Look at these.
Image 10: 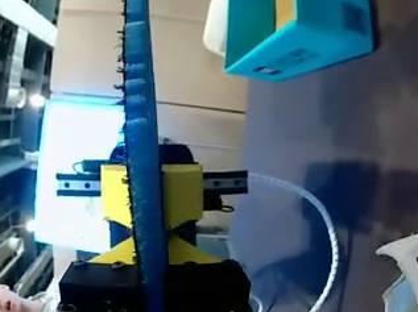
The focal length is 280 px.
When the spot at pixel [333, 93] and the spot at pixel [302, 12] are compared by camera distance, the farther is the spot at pixel [333, 93].
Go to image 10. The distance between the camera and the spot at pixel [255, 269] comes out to 69.1 cm.
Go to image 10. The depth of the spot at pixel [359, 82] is 37.6 cm.
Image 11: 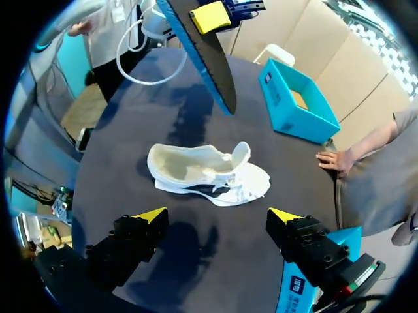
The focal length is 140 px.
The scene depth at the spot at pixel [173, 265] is 24.1 cm.
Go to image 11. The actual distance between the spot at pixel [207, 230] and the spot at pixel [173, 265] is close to 12.8 cm.
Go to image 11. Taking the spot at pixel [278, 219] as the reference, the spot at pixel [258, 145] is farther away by 34.3 cm.
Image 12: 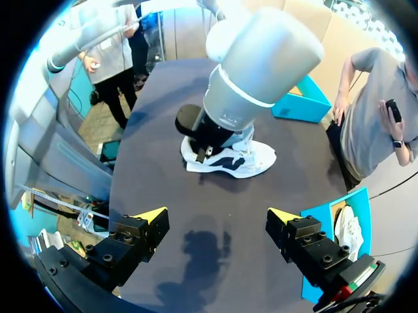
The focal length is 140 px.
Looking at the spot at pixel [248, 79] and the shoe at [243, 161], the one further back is the shoe at [243, 161].
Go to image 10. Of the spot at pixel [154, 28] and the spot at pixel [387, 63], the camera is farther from the spot at pixel [154, 28].
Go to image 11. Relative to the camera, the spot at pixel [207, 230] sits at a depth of 29.6 cm.
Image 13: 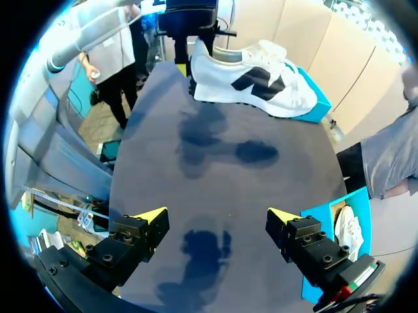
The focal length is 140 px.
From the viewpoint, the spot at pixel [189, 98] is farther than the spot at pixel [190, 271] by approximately 27.4 cm.
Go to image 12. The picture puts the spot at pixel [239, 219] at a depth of 37.1 cm.
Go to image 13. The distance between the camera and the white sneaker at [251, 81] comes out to 20.3 cm.
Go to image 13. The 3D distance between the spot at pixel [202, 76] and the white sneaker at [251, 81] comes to 8.5 cm.
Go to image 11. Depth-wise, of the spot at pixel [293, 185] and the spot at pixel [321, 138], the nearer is the spot at pixel [293, 185].
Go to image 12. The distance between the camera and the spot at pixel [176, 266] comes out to 29.2 cm.
